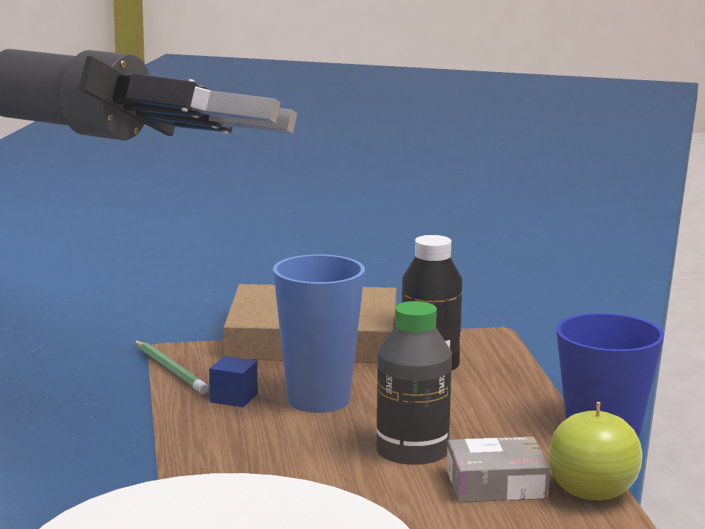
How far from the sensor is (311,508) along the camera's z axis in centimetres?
103.2

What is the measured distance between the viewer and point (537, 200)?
5.930 ft

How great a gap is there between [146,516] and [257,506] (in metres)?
0.074

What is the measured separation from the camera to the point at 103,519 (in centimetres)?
101.2

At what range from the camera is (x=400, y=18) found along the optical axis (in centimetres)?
467.7

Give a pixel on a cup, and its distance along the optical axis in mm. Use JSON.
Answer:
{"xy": [319, 328], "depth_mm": 1190}

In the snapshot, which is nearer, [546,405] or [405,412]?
[405,412]

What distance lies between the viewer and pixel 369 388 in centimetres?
126.8

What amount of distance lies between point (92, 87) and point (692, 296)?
9.015 ft

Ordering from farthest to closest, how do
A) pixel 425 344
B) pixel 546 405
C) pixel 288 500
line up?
pixel 546 405, pixel 425 344, pixel 288 500

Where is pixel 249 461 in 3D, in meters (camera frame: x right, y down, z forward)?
(-0.076, 0.144, 1.136)

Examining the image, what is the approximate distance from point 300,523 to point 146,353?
0.348m

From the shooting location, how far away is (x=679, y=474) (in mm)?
2723

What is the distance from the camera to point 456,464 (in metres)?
1.081

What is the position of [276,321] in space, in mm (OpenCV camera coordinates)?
(-65, 49, 1329)

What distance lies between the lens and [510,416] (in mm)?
1216

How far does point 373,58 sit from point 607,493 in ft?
12.171

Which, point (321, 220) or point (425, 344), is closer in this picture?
point (425, 344)
